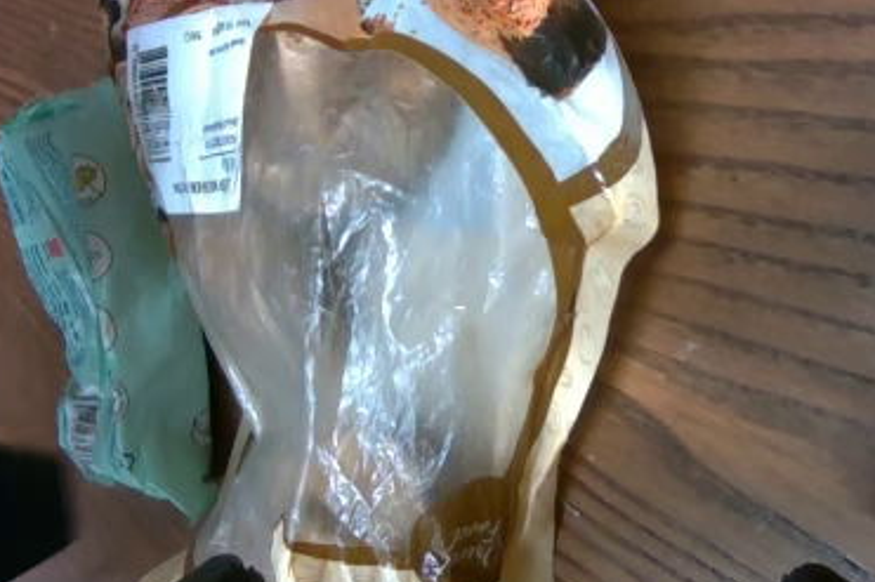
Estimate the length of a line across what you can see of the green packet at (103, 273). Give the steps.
True size ≈ 10.7 cm
Edge pixels: (63, 96), (155, 495)
Apparent size = √((155 - 63)² + (495 - 96)²) = 409 px
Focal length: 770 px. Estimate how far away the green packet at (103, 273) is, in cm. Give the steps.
Depth = focal length · true size / apparent size = 770 · 10.7 / 409 = 20.1 cm
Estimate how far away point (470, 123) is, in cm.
11.9
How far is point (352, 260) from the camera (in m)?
0.127
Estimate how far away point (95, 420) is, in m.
0.219
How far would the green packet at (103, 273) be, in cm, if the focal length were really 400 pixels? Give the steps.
Depth = focal length · true size / apparent size = 400 · 10.7 / 409 = 10.5 cm
